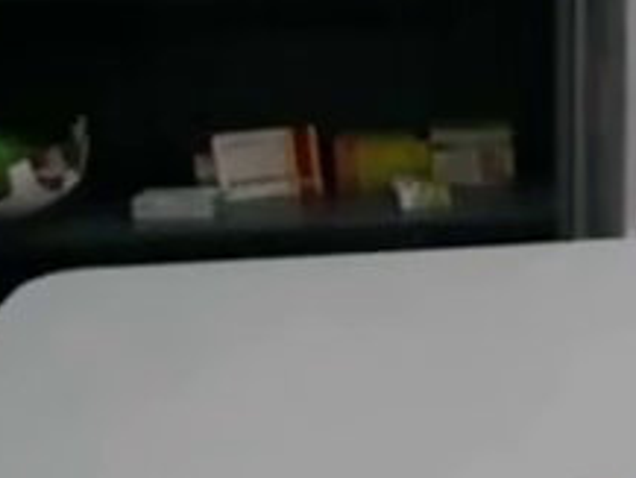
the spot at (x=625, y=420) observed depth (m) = 0.38
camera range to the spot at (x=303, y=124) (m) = 1.86
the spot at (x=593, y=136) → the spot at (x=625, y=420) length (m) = 1.32
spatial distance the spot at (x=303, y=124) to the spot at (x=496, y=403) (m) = 1.48
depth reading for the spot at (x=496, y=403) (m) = 0.41
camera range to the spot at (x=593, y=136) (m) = 1.63
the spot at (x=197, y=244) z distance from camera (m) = 1.75
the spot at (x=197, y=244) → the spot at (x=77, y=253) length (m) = 0.19
